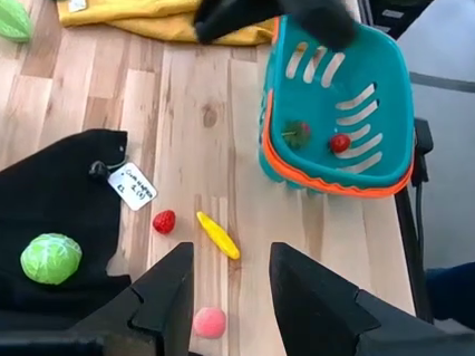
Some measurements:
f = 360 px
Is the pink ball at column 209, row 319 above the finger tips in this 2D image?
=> No.
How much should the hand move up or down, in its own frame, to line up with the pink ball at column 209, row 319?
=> The up/down offset of the pink ball at column 209, row 319 from the tool axis, in the gripper's frame, is 18.2 centimeters down.
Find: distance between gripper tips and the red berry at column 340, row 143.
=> Estimated at 40.4 centimeters.
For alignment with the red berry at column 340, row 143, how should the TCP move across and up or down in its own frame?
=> The in-plane displacement from the gripper axis to the red berry at column 340, row 143 amounts to 16.4 centimeters to the right and 3.7 centimeters down.
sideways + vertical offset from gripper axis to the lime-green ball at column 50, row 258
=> It's 15.0 centimeters to the left and 10.6 centimeters down in the gripper's frame.
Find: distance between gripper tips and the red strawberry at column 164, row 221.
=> Estimated at 28.2 centimeters.
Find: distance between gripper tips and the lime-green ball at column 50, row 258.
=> Estimated at 26.4 centimeters.
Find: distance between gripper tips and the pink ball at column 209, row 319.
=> Estimated at 27.2 centimeters.
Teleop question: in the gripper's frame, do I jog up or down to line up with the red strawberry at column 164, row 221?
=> To aim directly at the red strawberry at column 164, row 221, the end effector must shift, in its own frame, down.
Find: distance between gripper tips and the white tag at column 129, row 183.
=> Estimated at 31.8 centimeters.
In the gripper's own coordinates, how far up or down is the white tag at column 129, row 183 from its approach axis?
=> In the gripper's own frame, the vertical correction needed to align with the white tag at column 129, row 183 is 6.9 centimeters down.
